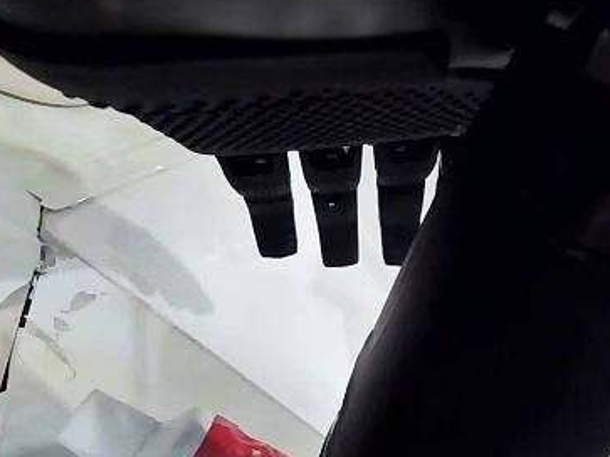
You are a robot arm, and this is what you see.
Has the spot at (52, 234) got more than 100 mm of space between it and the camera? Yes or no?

Yes.

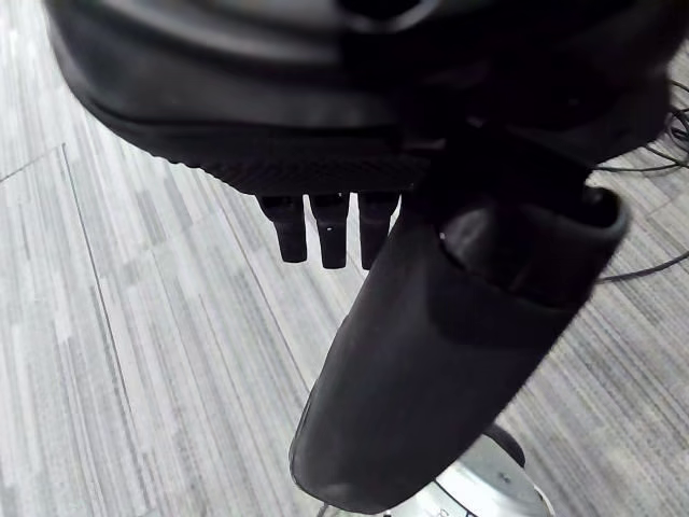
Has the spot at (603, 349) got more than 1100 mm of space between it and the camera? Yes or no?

No.

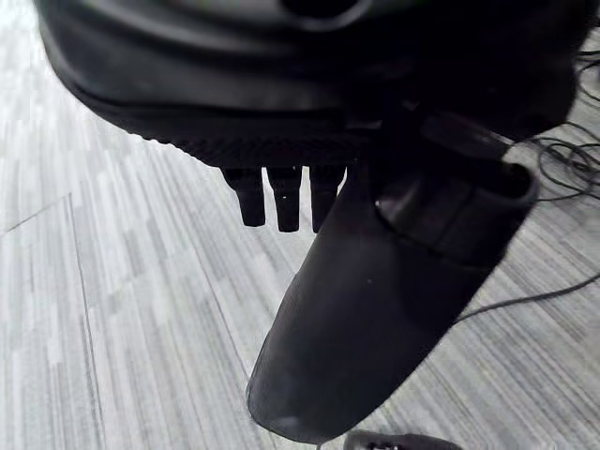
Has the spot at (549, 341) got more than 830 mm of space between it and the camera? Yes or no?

No.

